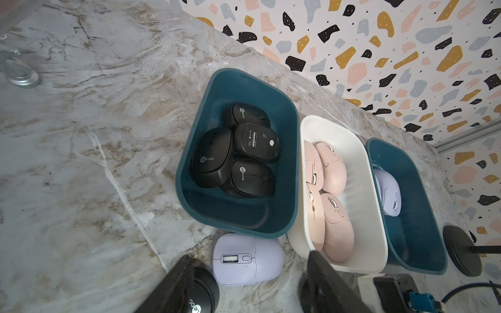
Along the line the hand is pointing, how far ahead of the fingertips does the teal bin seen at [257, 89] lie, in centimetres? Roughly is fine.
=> roughly 28 cm
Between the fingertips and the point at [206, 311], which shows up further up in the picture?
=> the fingertips
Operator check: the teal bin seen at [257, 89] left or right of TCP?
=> right
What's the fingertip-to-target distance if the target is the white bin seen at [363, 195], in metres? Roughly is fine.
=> roughly 0.32 m
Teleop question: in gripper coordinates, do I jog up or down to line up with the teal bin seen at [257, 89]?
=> up
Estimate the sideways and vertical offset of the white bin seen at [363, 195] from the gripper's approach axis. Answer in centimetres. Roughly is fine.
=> right: 22 cm; down: 11 cm
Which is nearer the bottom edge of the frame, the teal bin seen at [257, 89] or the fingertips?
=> the fingertips
